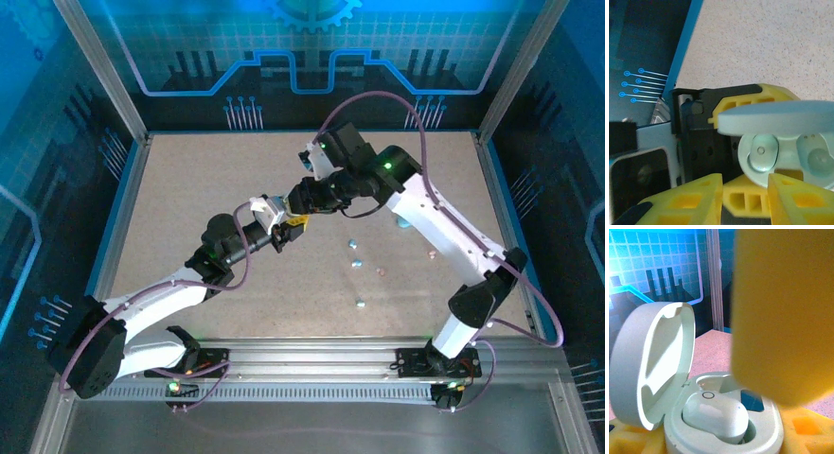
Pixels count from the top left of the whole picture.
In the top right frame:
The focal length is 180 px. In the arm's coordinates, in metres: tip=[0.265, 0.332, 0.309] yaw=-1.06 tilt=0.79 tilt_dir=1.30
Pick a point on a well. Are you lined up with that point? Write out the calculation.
Well: at (821, 160)
Where the gripper would land if it went straight down: (761, 175)
Offset right in the picture ~ 0.031 m
Offset up in the picture ~ 0.011 m
Picture right, in the arm's axes = (cos(yaw), sin(yaw)) = (cos(-1.06), sin(-1.06)) = (0.489, -0.872)
Picture up, in the arm's axes = (-sin(yaw), cos(yaw)) = (0.872, 0.489)
Move = offset right * picture right + offset up * picture up = 0.031 * (0.489, -0.872) + 0.011 * (0.872, 0.489) = (0.025, -0.022) m
Goal = tip + move = (0.265, 0.332) + (0.025, -0.022) = (0.290, 0.310) m
Length of the move = sqrt(0.025**2 + (-0.022)**2) = 0.033 m
Lined up (within 0.02 m)? 0.033 >= 0.02, so no
